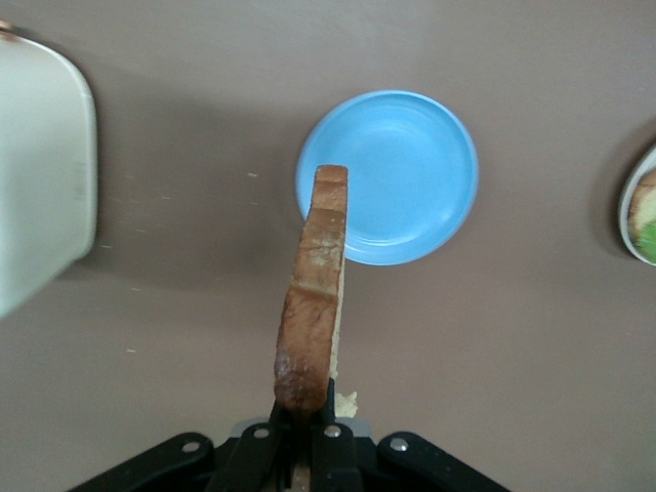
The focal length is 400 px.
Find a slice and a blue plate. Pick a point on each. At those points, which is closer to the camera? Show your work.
Slice: pixel (313, 297), depth ≈ 12.9 cm
Blue plate: pixel (401, 174), depth ≈ 45.5 cm
Depths: 12.9 < 45.5
Closer to the camera: slice
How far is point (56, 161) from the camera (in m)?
0.349
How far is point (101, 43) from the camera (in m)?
0.382
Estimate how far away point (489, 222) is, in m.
0.497
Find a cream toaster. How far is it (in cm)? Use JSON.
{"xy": [41, 174], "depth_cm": 33.0}
